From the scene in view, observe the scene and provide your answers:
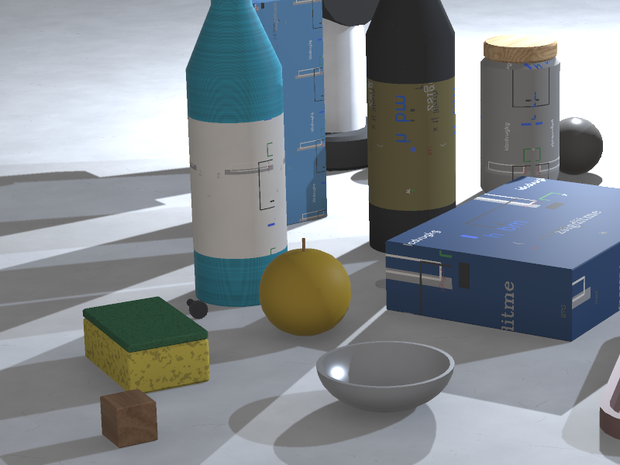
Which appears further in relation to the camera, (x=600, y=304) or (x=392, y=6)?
(x=392, y=6)

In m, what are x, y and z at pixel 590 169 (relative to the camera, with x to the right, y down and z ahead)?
(0.274, -0.062, 1.971)

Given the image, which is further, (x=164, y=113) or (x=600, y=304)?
(x=164, y=113)

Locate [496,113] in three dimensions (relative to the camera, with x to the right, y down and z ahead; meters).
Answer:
(0.173, -0.110, 1.875)

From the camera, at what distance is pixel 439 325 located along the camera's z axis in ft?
5.095

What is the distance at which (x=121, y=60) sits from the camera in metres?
2.612

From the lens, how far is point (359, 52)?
2.024m

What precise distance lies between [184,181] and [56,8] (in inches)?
42.49

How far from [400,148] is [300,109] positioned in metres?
0.142

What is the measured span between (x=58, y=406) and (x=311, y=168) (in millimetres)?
499

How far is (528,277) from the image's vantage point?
151.3cm

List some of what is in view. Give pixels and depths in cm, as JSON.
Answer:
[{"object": "jar", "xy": [519, 109], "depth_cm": 186.4}, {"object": "bowl", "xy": [385, 371], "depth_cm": 142.8}]

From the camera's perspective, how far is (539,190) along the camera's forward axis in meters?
1.711

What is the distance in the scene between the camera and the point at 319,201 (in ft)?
6.067

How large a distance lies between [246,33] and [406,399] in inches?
14.14

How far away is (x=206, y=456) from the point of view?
1311 millimetres

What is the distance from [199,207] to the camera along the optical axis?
160.2cm

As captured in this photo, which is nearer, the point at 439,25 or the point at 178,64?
the point at 439,25
